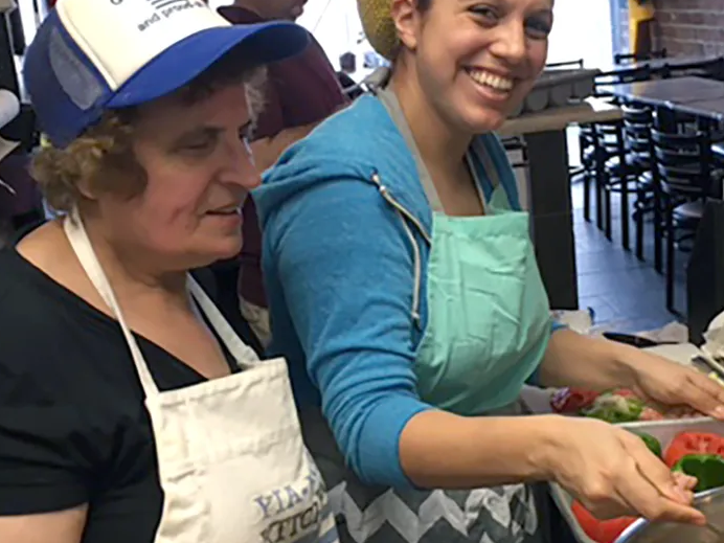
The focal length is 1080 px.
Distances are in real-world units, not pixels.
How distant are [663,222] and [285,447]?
192 inches

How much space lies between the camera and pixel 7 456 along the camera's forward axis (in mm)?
1046

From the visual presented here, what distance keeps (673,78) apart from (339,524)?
6.39m

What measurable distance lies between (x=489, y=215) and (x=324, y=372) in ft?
1.41

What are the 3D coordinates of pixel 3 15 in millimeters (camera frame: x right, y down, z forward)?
(-1014, -726, 3058)

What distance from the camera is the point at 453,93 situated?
1.56 meters

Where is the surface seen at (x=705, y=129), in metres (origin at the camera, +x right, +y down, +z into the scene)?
(1.79, -0.74, 5.58)

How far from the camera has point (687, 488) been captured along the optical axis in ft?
3.99

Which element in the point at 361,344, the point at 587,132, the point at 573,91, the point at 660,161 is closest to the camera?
the point at 361,344

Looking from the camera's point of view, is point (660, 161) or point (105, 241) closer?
point (105, 241)

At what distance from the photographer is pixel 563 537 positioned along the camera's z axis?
190 centimetres

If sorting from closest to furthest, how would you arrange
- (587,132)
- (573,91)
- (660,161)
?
(573,91)
(660,161)
(587,132)

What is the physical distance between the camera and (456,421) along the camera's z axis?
4.37ft

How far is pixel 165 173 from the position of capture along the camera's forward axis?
46.8 inches

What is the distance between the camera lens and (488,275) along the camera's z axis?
1.55m

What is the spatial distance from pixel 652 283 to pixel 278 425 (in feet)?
16.2

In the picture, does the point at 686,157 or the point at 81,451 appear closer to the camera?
the point at 81,451

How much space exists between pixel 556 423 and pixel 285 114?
192cm

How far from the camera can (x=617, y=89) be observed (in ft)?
22.4

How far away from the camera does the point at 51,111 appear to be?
3.89 feet

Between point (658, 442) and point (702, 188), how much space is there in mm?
3821

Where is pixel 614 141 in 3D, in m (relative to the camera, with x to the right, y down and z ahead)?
(1.62, -0.83, 6.89)

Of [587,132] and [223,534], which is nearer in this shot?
[223,534]
